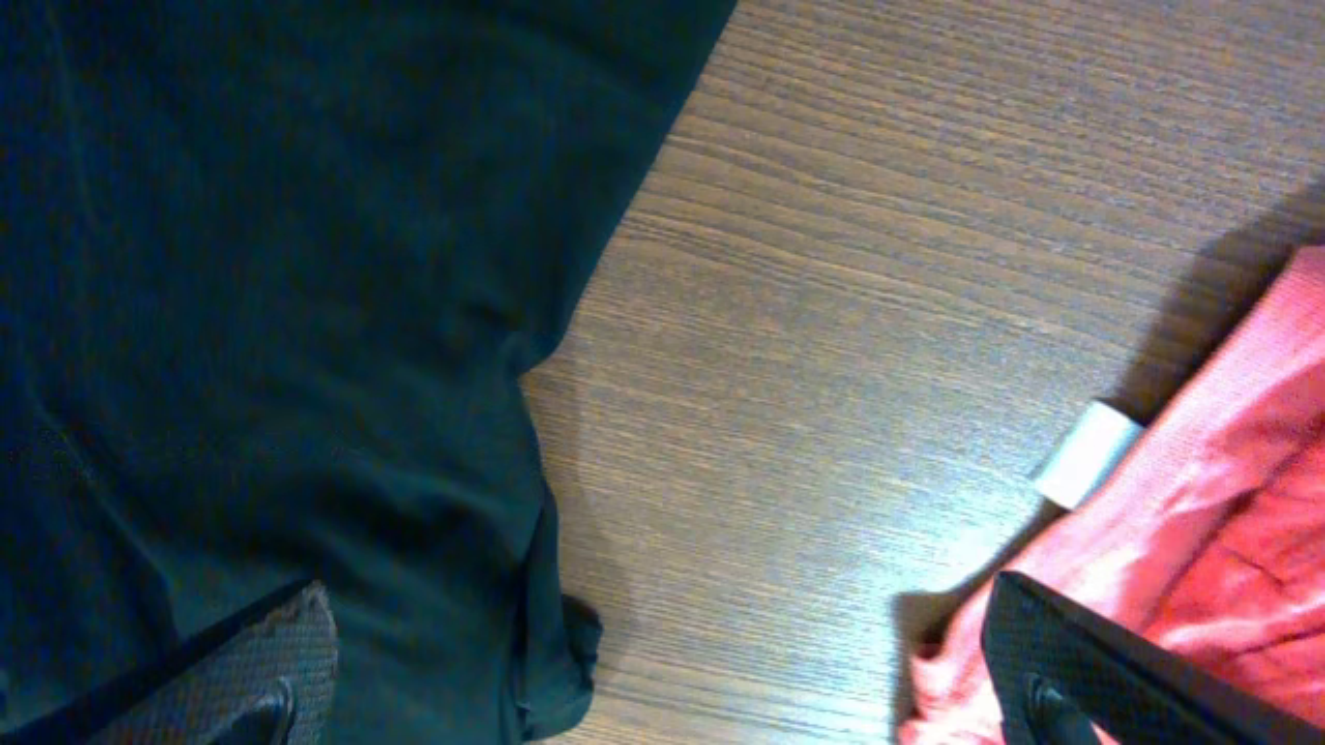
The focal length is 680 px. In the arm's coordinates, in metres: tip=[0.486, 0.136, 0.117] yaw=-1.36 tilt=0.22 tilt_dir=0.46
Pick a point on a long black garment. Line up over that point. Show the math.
Long black garment: pixel (319, 183)
Going straight down, the gripper lands at: (683, 386)
Gap right in the image ≈ -0.105 m
Gap up in the image ≈ 0.061 m
Image right, in the arm's axes = (cos(yaw), sin(yaw)) = (cos(-1.36), sin(-1.36)) = (0.209, -0.978)
Image up, in the arm's axes = (-sin(yaw), cos(yaw)) = (0.978, 0.209)
Move = gap right × image right + gap up × image up = -0.105 × (0.209, -0.978) + 0.061 × (0.978, 0.209) = (0.038, 0.115) m
Goal = tip + move = (0.486, 0.136) + (0.038, 0.115) = (0.524, 0.251) m
Distance to move = √(0.038² + 0.115²) = 0.121 m
Lined up before moving (within 0.02 m)? 0.121 ≥ 0.02, so no
